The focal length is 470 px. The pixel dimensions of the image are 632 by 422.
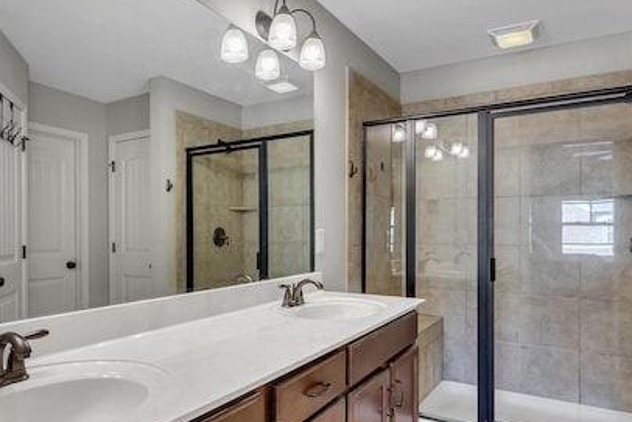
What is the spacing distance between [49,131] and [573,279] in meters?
3.04

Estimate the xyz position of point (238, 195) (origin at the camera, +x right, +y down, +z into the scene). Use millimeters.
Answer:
(-348, -68, 2031)

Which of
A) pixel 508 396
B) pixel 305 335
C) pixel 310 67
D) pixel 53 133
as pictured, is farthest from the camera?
pixel 508 396

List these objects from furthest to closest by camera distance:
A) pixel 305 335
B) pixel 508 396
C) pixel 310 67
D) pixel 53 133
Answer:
pixel 508 396 > pixel 310 67 > pixel 305 335 > pixel 53 133

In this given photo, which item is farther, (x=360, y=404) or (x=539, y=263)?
(x=539, y=263)

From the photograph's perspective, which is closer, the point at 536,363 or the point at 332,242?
the point at 332,242

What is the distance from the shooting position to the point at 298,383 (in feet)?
4.02

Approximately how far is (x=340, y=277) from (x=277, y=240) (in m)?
0.60

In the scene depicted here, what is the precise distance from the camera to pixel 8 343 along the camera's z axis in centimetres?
95

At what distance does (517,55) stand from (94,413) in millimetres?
3374

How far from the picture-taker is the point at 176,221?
1662 millimetres

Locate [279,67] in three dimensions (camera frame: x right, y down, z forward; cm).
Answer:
(-18, -67, 220)

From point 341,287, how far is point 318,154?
78cm

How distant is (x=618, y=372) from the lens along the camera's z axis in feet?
9.84

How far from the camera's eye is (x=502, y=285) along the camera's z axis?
3.10 meters

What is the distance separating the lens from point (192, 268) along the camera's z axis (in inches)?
67.5

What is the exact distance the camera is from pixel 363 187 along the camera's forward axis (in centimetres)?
302

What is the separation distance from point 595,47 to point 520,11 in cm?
72

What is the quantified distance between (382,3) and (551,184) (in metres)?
1.53

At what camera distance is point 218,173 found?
1.92 m

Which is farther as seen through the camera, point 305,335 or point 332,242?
point 332,242

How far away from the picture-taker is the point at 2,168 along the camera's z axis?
3.62ft

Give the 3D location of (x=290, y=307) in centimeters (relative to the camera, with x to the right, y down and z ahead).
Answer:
(-12, 43, 205)
